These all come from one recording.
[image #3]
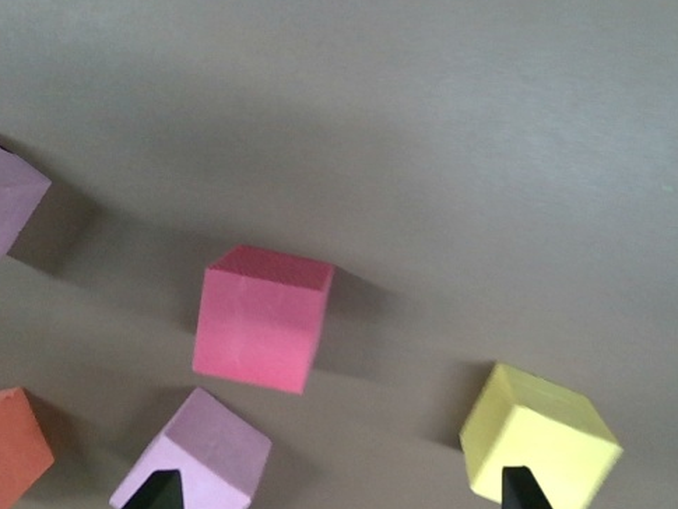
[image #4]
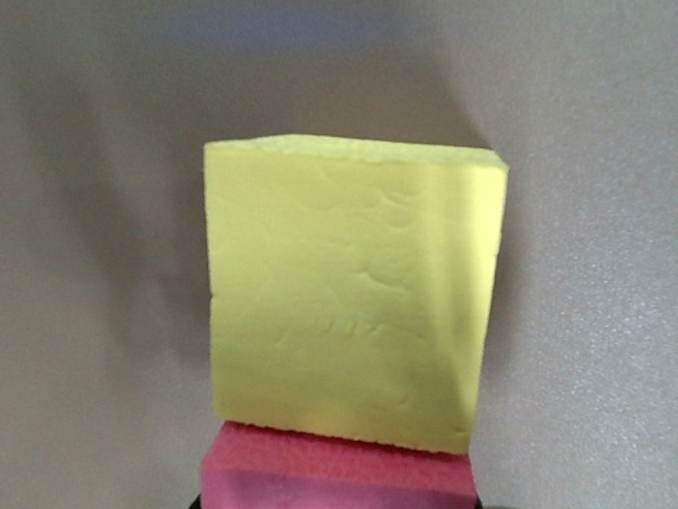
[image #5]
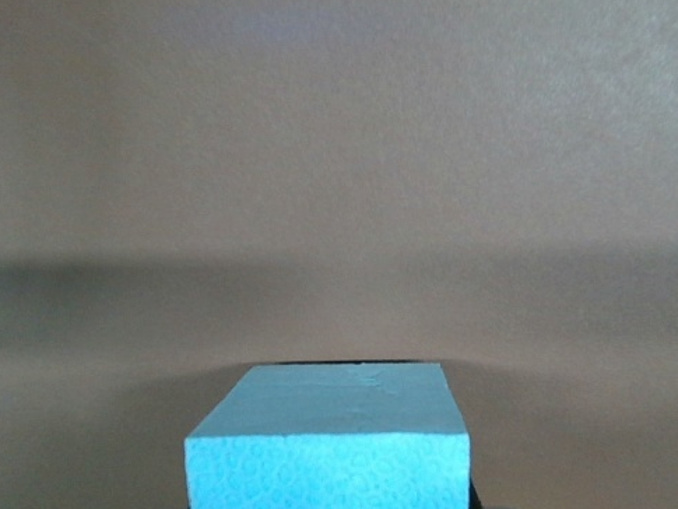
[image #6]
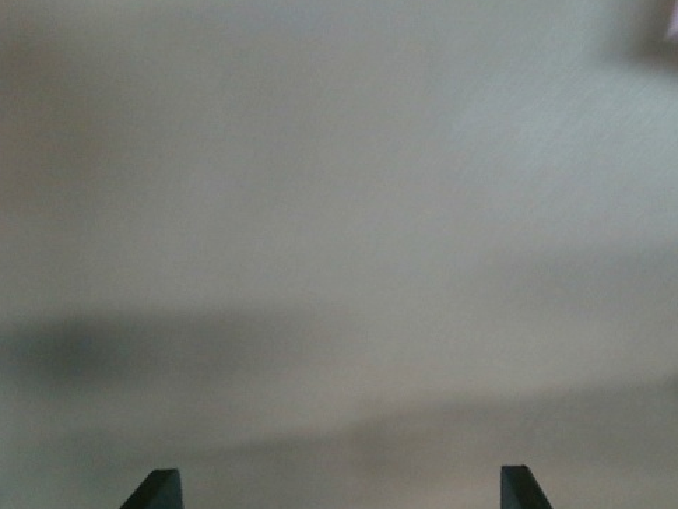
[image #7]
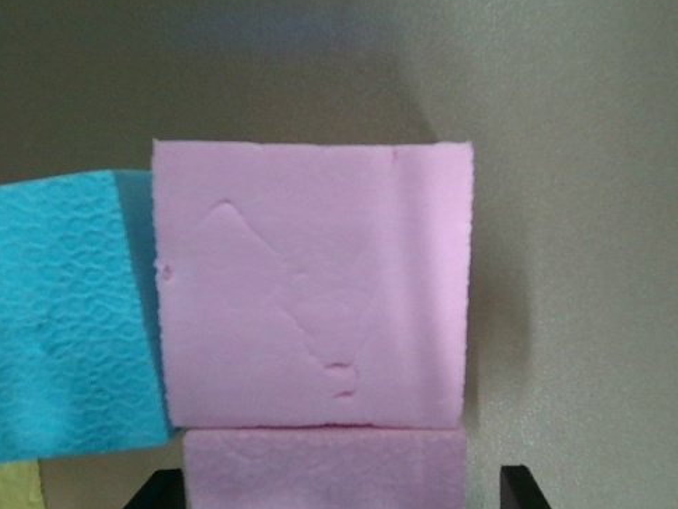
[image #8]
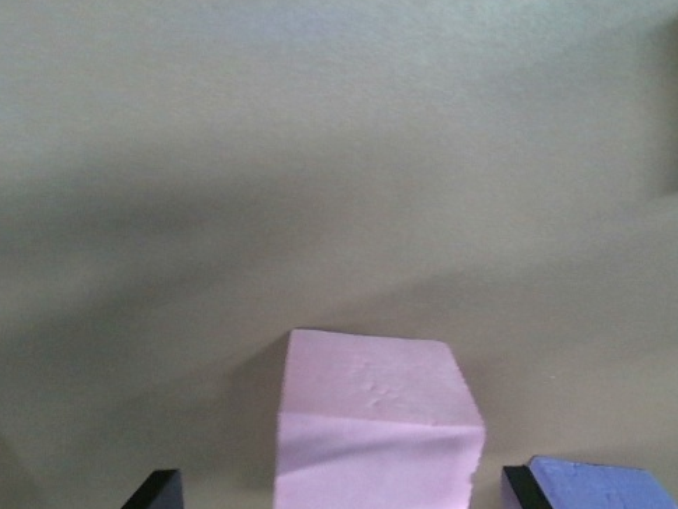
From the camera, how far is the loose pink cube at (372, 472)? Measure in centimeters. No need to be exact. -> 16
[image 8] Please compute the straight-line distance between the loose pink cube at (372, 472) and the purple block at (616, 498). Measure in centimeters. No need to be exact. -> 12
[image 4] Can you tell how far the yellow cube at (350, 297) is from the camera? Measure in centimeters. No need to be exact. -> 11
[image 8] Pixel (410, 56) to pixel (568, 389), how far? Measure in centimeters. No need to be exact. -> 15
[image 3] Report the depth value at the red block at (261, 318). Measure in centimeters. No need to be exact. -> 28
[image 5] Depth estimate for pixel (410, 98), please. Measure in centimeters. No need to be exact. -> 17
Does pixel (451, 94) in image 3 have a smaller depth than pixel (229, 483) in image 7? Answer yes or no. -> no
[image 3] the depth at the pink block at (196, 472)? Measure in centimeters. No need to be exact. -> 31
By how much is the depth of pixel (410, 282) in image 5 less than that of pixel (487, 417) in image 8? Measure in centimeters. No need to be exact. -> 5
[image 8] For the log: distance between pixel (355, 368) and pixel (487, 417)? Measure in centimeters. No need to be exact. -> 7
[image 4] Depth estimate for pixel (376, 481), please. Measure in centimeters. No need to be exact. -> 12
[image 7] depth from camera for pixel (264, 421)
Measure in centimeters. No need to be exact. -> 11
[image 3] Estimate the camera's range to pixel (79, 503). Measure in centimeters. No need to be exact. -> 39
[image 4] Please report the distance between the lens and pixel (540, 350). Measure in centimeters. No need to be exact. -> 16
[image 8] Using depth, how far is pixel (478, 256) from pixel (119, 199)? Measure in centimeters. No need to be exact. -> 13
